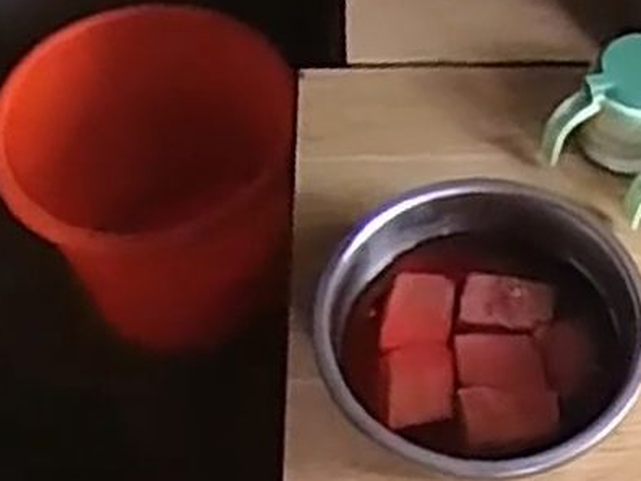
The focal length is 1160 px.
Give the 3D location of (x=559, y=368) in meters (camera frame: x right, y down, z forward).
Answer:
(0.165, 0.088, 0.786)

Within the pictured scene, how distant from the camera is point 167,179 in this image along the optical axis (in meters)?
1.32

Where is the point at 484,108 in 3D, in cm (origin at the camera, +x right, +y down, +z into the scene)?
(13.5, -10.8, 94.7)

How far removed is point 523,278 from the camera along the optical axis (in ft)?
2.70

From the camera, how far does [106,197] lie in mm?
1319

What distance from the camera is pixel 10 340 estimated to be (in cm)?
160.1

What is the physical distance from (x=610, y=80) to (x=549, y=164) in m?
0.10

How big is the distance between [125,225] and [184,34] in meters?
0.22

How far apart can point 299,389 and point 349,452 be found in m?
0.06

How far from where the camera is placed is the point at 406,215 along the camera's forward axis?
821mm

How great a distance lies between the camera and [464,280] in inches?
32.49

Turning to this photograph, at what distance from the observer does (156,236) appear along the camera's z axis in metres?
1.30

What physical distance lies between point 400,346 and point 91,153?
62.2 centimetres

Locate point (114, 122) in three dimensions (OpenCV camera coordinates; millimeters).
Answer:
(-221, -127, 1328)

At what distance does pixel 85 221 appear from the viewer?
131.4 centimetres

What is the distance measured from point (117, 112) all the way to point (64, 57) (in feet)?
0.27

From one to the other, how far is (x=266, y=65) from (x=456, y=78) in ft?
1.24

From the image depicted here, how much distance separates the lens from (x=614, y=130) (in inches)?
34.75
